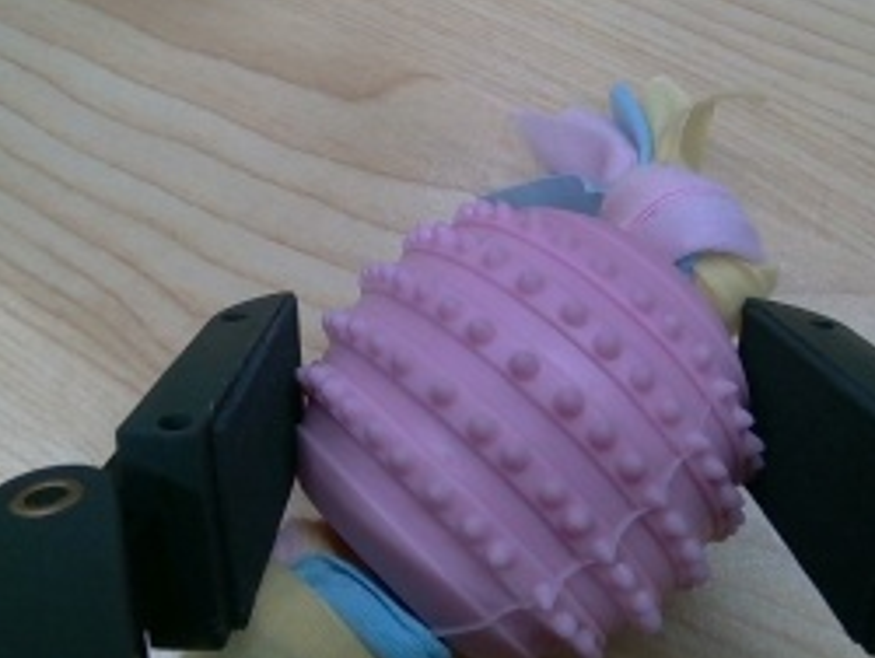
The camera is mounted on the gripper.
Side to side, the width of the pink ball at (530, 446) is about 48 millimetres.
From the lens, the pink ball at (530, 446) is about 73 millimetres away.
